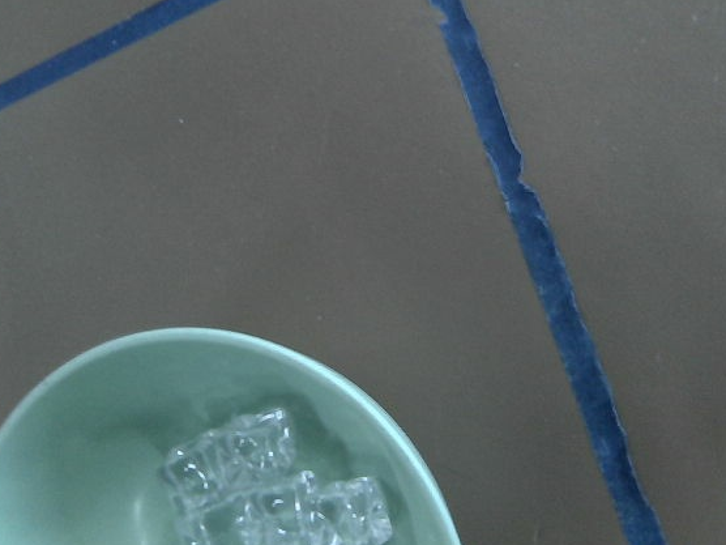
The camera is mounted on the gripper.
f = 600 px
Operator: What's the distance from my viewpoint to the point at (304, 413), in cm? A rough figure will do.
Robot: Somewhere near 18 cm.
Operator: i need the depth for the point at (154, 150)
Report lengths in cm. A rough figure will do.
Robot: It's 21 cm away.
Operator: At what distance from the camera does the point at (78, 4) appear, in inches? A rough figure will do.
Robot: About 9 in from the camera.
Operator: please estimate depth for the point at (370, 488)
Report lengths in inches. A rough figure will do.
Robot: 7 in from the camera.
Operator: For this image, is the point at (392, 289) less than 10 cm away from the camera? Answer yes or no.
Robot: no
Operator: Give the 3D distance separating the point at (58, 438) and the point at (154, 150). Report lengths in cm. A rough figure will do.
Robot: My estimate is 10 cm.
